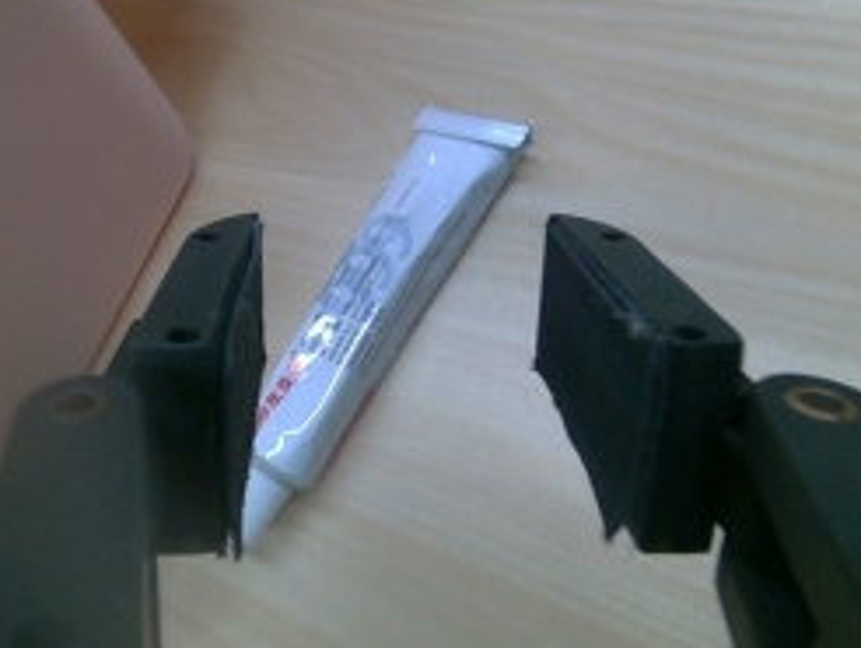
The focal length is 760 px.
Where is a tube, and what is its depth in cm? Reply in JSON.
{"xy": [383, 313], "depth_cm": 18.9}
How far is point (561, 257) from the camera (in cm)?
9.5
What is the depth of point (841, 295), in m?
0.177
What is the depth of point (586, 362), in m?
0.089
